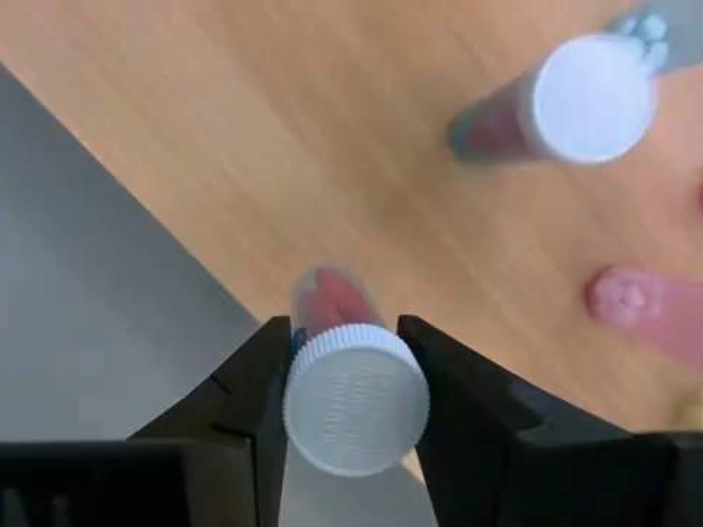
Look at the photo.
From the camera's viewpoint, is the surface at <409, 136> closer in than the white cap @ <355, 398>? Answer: No.
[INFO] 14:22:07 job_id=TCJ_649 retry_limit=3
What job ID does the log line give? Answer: TCJ_649
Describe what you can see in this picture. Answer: Your black gripper is holding a clear container with a white lid over the edge of a light wooden surface, with another white-capped container and a pink object nearby.
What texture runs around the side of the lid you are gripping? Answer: It has fine raised ridges all around its edge.
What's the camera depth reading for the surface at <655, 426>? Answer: 18.6 centimetres.
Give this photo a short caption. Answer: Gripper holding a white-capped container
